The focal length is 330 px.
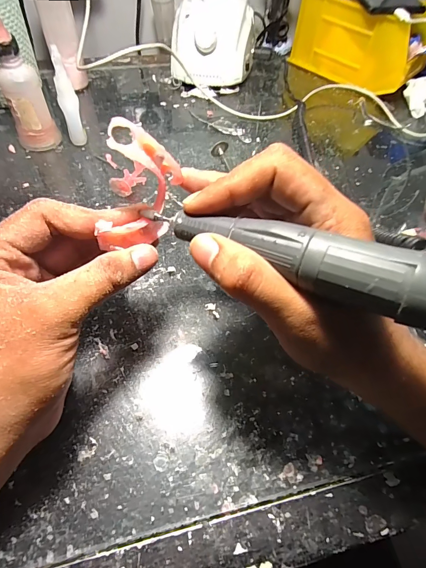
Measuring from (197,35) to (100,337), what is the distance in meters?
0.400

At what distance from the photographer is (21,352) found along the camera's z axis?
0.142 m

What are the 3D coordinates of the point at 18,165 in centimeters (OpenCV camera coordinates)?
(-20.5, -12.3, 35.4)

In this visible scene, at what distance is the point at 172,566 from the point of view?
0.172 metres

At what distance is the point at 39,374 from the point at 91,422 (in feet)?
0.268

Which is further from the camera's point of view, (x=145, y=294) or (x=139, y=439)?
(x=145, y=294)

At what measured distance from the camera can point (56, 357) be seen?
0.495 feet

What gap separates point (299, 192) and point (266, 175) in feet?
0.053

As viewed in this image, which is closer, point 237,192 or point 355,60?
point 237,192

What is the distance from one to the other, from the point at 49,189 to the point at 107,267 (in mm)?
216

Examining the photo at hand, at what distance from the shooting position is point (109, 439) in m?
0.205

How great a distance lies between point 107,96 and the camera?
1.467 feet

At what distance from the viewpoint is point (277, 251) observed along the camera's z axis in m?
0.143

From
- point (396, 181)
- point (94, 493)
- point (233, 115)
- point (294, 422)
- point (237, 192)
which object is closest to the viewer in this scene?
point (237, 192)

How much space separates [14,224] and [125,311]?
0.113 metres

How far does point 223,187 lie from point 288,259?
47 mm

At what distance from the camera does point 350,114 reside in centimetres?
46.8

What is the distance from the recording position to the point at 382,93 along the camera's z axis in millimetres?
463

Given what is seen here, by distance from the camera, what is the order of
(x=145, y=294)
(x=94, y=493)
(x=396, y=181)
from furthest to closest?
(x=396, y=181)
(x=145, y=294)
(x=94, y=493)

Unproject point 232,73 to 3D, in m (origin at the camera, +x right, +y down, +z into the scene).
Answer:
(0.025, -0.274, 0.453)

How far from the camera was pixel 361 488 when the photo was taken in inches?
7.89

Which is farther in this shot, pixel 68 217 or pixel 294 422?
pixel 294 422

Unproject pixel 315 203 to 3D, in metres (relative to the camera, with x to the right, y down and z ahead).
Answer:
(0.045, -0.035, 0.150)
